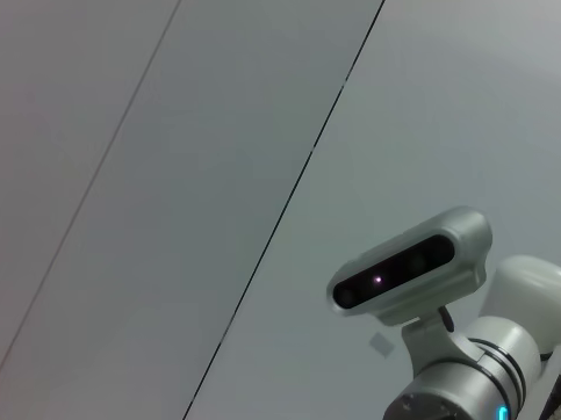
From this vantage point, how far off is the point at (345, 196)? About 92.7 cm.
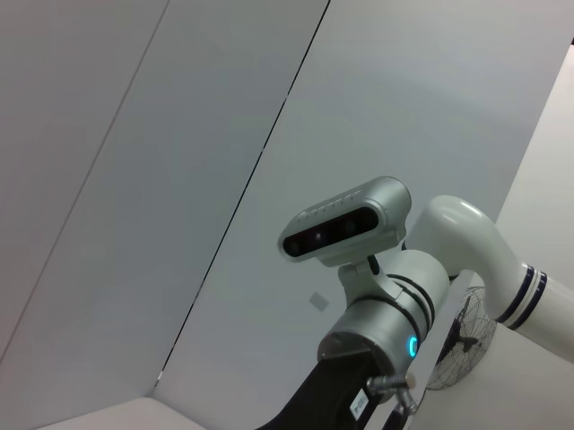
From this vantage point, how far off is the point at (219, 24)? About 68.6 cm.
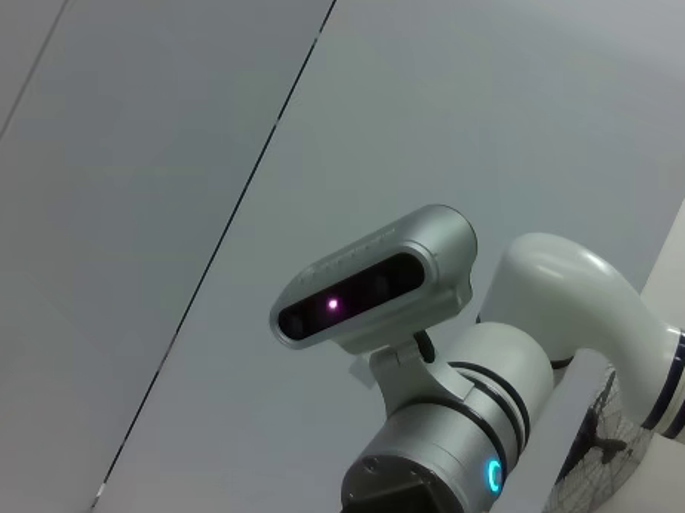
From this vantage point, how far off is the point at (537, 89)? About 88.4 cm.
